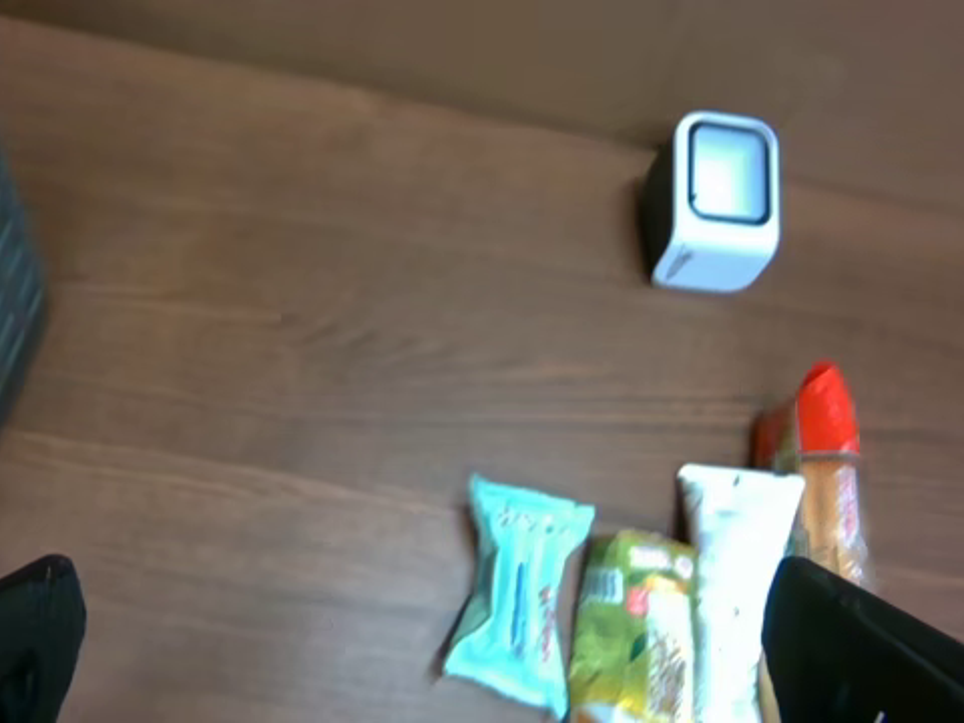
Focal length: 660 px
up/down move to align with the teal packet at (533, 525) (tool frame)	down: 0.20 m
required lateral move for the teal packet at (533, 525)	right
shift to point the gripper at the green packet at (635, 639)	right: 0.13 m; down: 0.25 m
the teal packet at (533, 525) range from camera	0.41 m
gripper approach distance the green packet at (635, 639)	0.21 m
